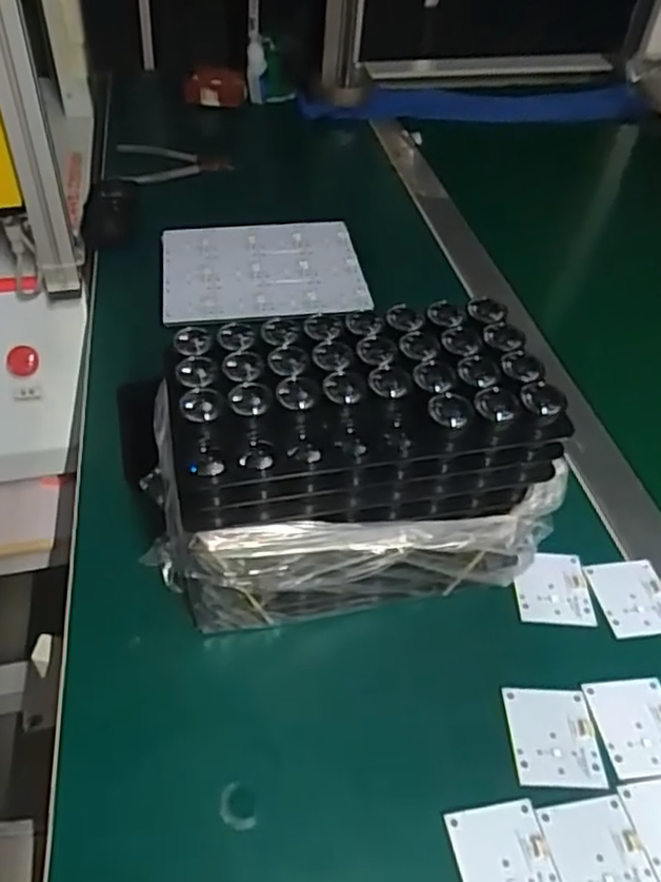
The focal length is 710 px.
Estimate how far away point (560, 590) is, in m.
0.44
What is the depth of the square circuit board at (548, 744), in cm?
37.2
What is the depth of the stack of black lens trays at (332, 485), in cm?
40.7
